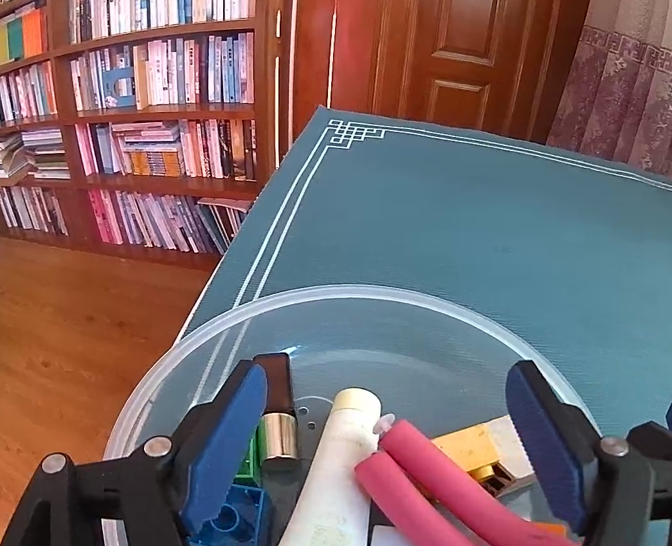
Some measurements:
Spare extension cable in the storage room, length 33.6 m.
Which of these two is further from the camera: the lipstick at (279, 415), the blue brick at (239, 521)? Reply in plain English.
In this photo, of the lipstick at (279, 415) and the blue brick at (239, 521), the more distant one is the lipstick.
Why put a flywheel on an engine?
It stores rotational energy to smooth out the engine's uneven power pulses.
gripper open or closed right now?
Open
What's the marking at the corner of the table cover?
It's a white geometric knot-like design of interlocking lines.
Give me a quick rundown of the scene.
A gripper is over a clear round container holding a white tube, pink rods, toy bricks and a dark item with a metallic band. The container sits on a table with a dark teal cover. Behind it are a full bookshelf, a wooden door and a patterned curtain.
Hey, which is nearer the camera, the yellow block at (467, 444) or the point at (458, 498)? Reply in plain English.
Comparing the yellow block at (467, 444) with the point at (458, 498), the nearer to the camera is the point at (458, 498).
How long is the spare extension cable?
33.6 m
